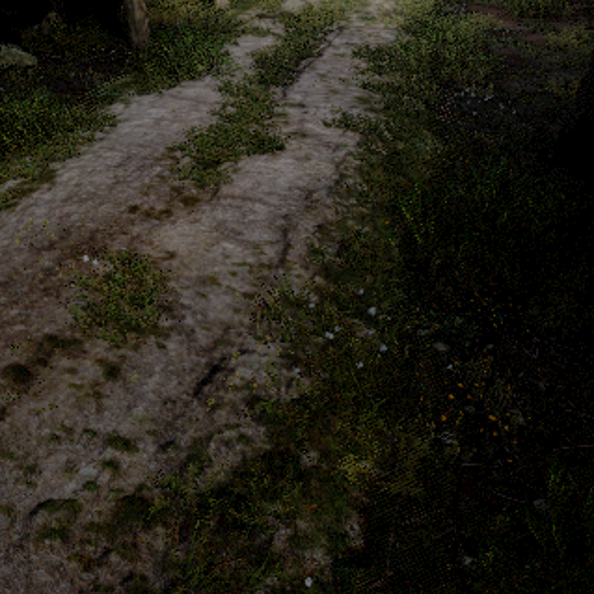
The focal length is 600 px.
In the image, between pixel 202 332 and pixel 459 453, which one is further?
pixel 202 332

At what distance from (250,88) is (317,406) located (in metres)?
6.35

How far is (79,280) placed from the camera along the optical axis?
16.3 ft

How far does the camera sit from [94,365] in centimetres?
418

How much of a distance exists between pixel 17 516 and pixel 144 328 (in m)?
1.61

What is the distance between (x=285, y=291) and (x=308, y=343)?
1.87ft

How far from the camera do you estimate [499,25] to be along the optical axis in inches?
525

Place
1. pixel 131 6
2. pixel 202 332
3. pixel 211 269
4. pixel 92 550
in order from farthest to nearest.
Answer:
pixel 131 6
pixel 211 269
pixel 202 332
pixel 92 550

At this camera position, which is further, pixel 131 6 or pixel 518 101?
pixel 131 6

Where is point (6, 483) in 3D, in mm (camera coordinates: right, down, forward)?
(-1635, 1042, 3416)

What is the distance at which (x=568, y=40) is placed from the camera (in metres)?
12.4

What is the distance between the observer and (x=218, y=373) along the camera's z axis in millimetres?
4167

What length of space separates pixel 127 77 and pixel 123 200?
14.5 ft

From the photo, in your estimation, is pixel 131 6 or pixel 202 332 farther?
pixel 131 6

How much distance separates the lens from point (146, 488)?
3407mm

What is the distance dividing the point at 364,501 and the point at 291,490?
0.45 metres

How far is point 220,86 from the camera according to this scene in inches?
346

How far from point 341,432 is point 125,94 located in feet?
22.1

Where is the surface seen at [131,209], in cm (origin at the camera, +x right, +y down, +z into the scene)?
(-164, -87, 588)

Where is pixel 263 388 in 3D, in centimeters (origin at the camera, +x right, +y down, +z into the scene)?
(-23, 61, 409)

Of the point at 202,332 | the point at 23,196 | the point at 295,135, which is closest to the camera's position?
the point at 202,332

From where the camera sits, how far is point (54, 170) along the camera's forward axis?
6.33 metres

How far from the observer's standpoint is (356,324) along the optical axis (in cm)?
478
